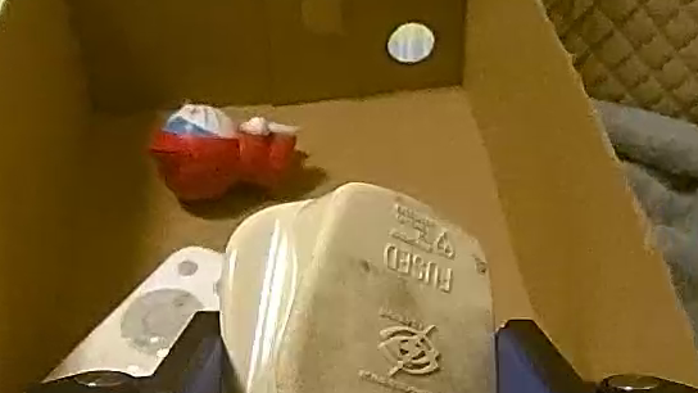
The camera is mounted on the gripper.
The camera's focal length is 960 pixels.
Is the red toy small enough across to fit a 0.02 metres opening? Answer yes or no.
no

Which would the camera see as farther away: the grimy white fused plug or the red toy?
The red toy lies farther out.

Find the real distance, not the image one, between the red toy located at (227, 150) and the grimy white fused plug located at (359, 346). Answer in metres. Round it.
Straight line: 0.32 metres.

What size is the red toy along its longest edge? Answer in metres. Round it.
Maybe 0.07 metres.

